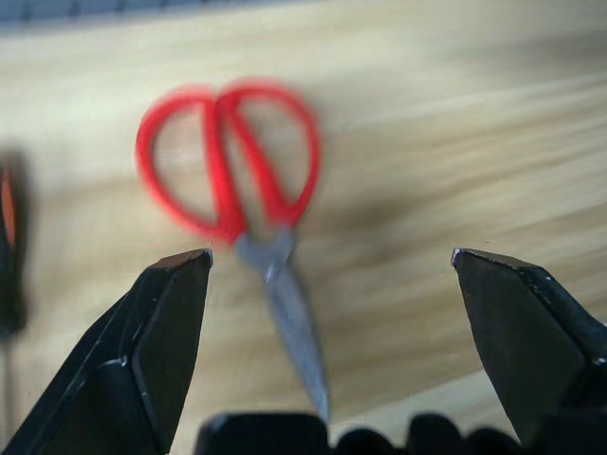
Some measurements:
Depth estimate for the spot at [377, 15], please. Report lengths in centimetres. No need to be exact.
Roughly 23cm.
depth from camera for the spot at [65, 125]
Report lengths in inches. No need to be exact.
The spot at [65, 125] sits about 7in away.
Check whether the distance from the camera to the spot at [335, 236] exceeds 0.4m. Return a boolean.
False
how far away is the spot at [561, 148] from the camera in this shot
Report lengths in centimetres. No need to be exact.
Approximately 22cm.
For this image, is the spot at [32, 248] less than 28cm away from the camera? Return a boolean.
True
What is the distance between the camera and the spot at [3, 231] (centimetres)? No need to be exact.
That's 16cm.
